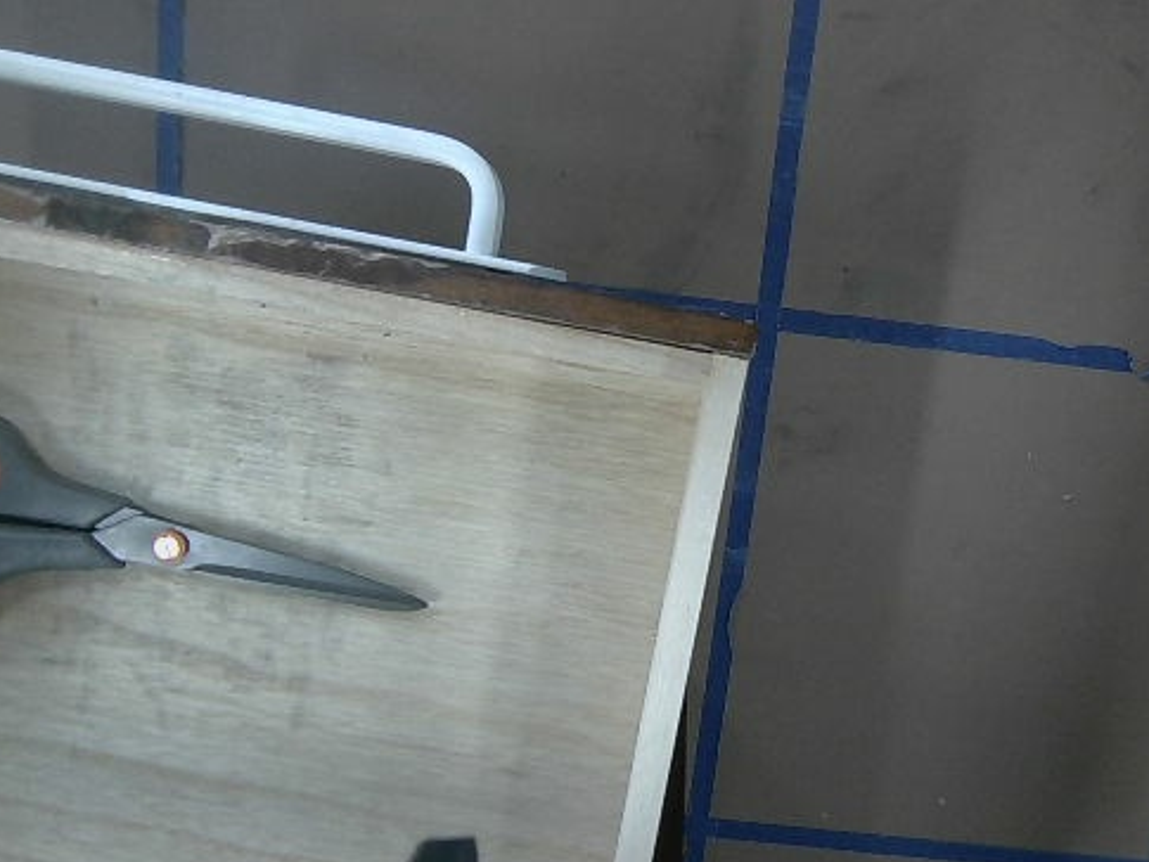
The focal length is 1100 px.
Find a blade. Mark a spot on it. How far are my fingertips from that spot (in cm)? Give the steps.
Where the fingertips would meet: at (808, 857), depth ≈ 16.0 cm
Blade: at (133, 536), depth ≈ 33.9 cm
Forward = object depth - fingertip depth = 33.9 - 16.0 = 17.9 cm
Right of the fingertips ≈ -19.7 cm
Down from the fingertips ≈ -3.2 cm
Straight-line distance = √(forward² + right² + down²) = √(17.9² + (-19.7)² + (-3.2)²) = 26.8 cm
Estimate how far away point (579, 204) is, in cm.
44.2
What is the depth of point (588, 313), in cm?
27.8
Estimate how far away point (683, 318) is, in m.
0.281
